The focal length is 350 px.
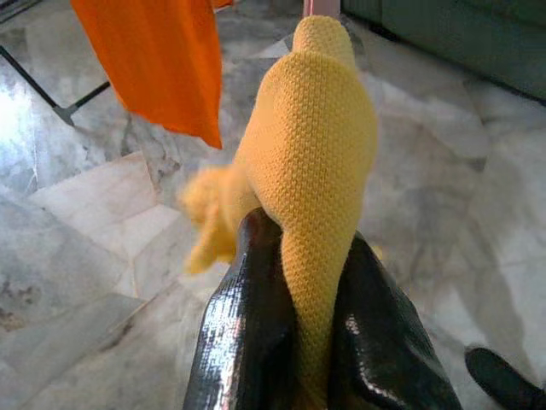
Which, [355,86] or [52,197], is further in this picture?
[52,197]

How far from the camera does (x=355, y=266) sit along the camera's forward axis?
6.5 centimetres

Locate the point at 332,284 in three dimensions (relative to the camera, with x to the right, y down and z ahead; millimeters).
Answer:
(10, 14, 61)

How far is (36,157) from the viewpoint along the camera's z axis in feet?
3.333

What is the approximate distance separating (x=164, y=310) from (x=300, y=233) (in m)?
0.789

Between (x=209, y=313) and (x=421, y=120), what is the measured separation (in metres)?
1.047

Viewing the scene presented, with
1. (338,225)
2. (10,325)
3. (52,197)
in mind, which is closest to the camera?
(338,225)

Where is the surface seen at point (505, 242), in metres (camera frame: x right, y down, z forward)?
(0.540, 0.088, 0.795)

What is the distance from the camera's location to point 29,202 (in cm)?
93.8

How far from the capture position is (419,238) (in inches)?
31.87

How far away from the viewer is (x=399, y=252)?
79.4cm

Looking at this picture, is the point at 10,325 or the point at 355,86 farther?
the point at 10,325

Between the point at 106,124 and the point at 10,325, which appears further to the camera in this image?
the point at 106,124

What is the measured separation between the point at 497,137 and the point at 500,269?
387 millimetres

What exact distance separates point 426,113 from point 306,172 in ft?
3.470

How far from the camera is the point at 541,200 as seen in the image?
0.846 metres

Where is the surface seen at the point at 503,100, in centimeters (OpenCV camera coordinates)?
(67.1, -30.5, 99.5)

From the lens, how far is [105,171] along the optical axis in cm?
97.0

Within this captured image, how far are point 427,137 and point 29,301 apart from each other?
1100mm

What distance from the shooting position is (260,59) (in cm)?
115.5

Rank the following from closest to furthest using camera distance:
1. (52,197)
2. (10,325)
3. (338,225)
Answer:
(338,225) → (10,325) → (52,197)

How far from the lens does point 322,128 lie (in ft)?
0.211

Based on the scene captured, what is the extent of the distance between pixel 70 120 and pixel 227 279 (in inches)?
47.60
